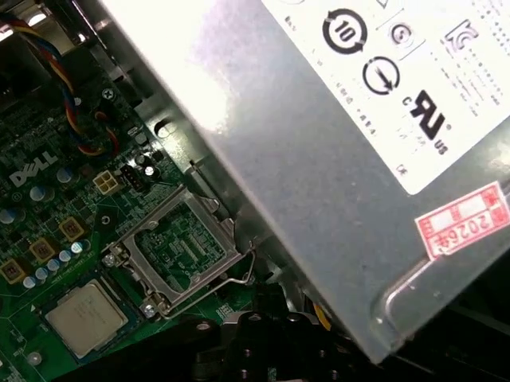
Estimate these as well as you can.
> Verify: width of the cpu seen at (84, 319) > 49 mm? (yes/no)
No
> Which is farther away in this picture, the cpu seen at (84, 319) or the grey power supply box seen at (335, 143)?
The cpu
